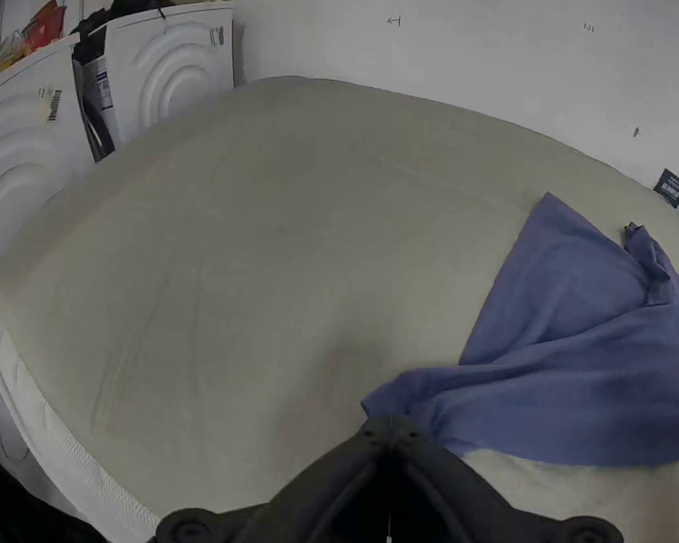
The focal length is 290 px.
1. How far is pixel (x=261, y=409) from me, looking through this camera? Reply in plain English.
The camera sees pixel (x=261, y=409) at a depth of 17.7 cm.
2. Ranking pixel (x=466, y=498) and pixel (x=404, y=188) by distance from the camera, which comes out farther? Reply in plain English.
Comparing pixel (x=404, y=188) and pixel (x=466, y=498), the more distant object is pixel (x=404, y=188).
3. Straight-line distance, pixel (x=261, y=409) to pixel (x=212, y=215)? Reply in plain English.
Going straight from pixel (x=261, y=409) to pixel (x=212, y=215) covers 23.0 cm.
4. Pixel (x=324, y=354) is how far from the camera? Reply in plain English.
From the viewpoint of this photo, pixel (x=324, y=354) is 20.4 cm away.
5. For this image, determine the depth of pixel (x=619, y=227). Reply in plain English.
The depth of pixel (x=619, y=227) is 36.1 cm.
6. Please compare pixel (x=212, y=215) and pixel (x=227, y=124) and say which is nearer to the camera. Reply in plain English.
Of pixel (x=212, y=215) and pixel (x=227, y=124), the shallower in depth is pixel (x=212, y=215).
